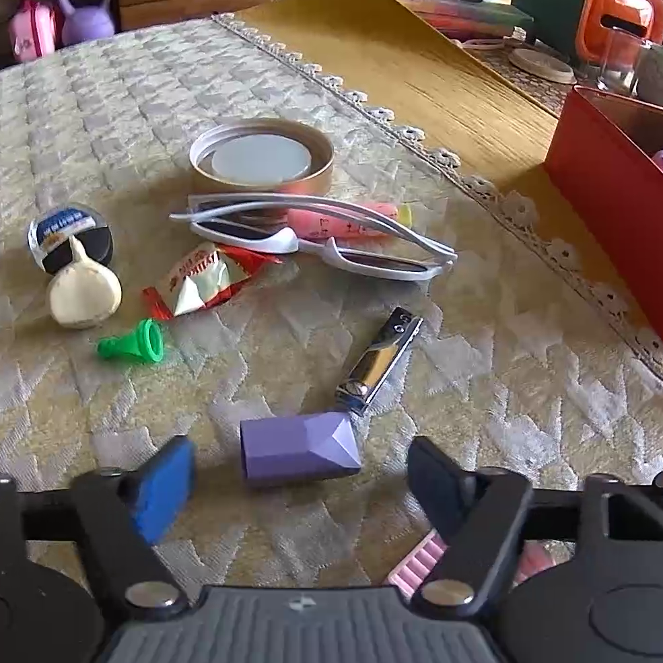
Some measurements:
Trimming the picture strip by strip from its bottom, does the candy wrapper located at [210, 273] survive longer than the purple block located at [303, 446]?
Answer: Yes
If the goal is to get the candy wrapper nearer the photo's vertical midline, should I tap its left or right side?
Answer: Left
Panning which way, right or left, would bring the candy wrapper through the centre of the view before it exits?
Answer: Left
